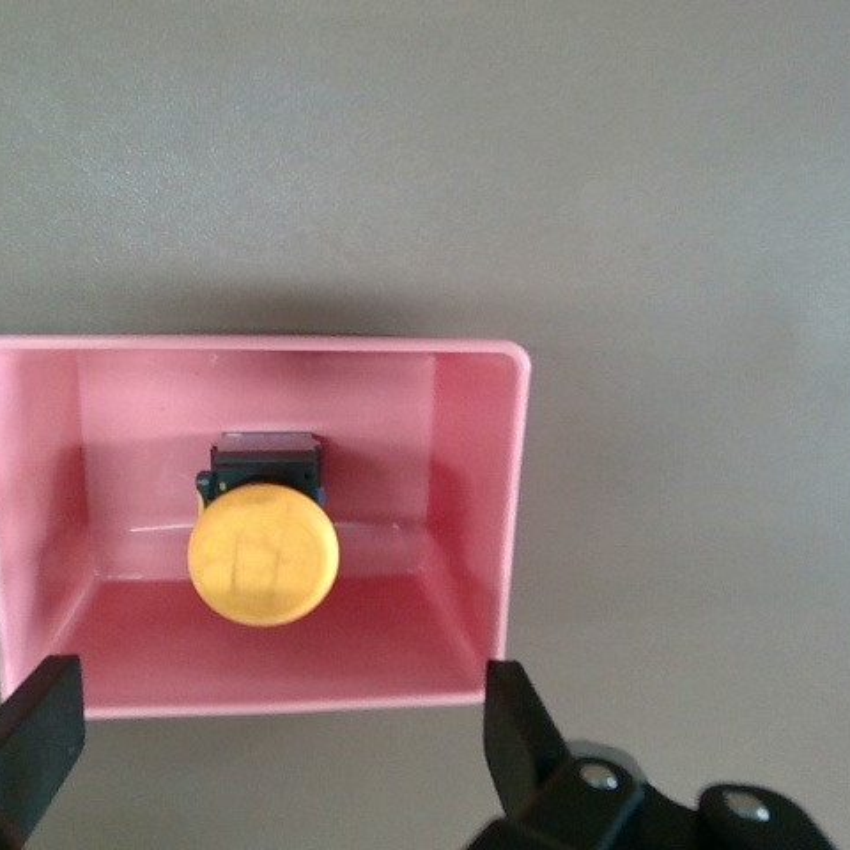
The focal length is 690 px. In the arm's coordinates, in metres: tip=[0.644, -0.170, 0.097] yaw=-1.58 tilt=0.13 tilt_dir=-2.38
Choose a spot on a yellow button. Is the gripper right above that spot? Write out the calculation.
Yellow button: pixel (262, 540)
Where the gripper would land: (280, 530)
Gap right in the image: about -0.005 m
Gap up in the image: about 0.028 m
Image right, in the arm's axes = (cos(yaw), sin(yaw)) = (cos(-1.58), sin(-1.58)) = (-0.009, -1.000)
Image up, in the arm's axes = (-sin(yaw), cos(yaw)) = (1.000, -0.009)
Move = gap right * image right + gap up * image up = -0.005 * (-0.009, -1.000) + 0.028 * (1.000, -0.009) = (0.028, 0.005) m
New position = tip + move = (0.644, -0.170) + (0.028, 0.005) = (0.672, -0.165) m
Length of the move = sqrt(0.028^2 + 0.005^2) = 0.028 m
Lined up (within 0.02 m)? 0.028 >= 0.02, so no
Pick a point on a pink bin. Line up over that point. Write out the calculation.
Pink bin: pixel (96, 429)
Where the gripper would land: (280, 530)
Gap right in the image: about -0.064 m
Gap up in the image: about 0.041 m
Image right, in the arm's axes = (cos(yaw), sin(yaw)) = (cos(-1.58), sin(-1.58)) = (-0.009, -1.000)
Image up, in the arm's axes = (-sin(yaw), cos(yaw)) = (1.000, -0.009)
Move = gap right * image right + gap up * image up = -0.064 * (-0.009, -1.000) + 0.041 * (1.000, -0.009) = (0.042, 0.064) m
New position = tip + move = (0.644, -0.170) + (0.042, 0.064) = (0.686, -0.106) m
Length of the move = sqrt(0.042^2 + 0.064^2) = 0.077 m
Lined up already (within 0.02 m)? 0.077 >= 0.02, so no
